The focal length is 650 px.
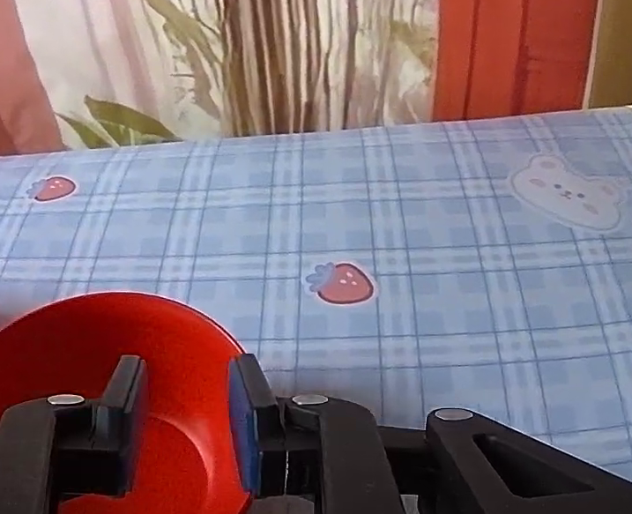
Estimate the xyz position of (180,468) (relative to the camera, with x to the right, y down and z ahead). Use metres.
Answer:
(-0.050, 0.082, 0.242)

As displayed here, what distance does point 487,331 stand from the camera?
0.29 m

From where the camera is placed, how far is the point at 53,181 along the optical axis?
1.240 feet

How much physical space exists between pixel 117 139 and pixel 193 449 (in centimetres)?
31.7

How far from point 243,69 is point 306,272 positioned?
195 millimetres

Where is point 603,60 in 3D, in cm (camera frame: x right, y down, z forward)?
(19.8, -12.5, 40.0)

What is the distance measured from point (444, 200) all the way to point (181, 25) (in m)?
0.21

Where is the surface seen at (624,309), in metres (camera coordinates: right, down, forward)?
(0.148, 0.026, 0.290)

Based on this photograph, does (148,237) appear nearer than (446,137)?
Yes

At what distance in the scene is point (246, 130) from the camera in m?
0.49

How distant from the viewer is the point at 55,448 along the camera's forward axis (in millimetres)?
81

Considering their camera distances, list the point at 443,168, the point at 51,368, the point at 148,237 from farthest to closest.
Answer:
1. the point at 443,168
2. the point at 148,237
3. the point at 51,368

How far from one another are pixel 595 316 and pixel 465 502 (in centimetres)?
24.3

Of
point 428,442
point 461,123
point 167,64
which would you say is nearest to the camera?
point 428,442

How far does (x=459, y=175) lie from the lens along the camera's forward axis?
1.187 feet

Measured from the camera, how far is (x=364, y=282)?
31.1 cm

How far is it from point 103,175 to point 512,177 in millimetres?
239

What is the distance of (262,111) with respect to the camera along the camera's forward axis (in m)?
0.47

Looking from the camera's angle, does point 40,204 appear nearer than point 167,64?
Yes

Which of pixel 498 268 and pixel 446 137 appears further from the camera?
pixel 446 137

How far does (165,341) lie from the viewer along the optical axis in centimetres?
24.1

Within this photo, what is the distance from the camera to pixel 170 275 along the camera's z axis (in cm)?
31.9

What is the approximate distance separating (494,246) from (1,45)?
0.37 meters
